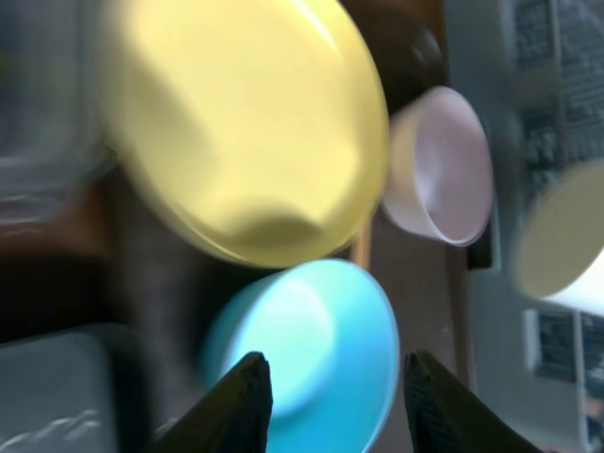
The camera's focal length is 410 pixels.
Along the viewing direction, how far away is the pink bowl located at (438, 164)?

363 mm

Which is the more distant of the point at (238, 69) and the point at (86, 42)?

The point at (238, 69)

does the point at (451, 389) sit closer to the lens than the point at (214, 58) does
Answer yes or no.

Yes

What's the depth to the point at (448, 155)?

358 mm

